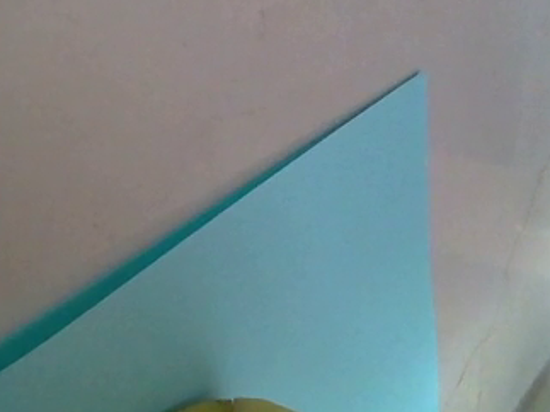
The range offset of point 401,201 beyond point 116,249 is 5 centimetres.
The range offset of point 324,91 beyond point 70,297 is 3 centimetres.
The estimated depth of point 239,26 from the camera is 8 centimetres.
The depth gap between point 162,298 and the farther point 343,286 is 3 centimetres.
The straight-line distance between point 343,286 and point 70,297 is 6 centimetres.
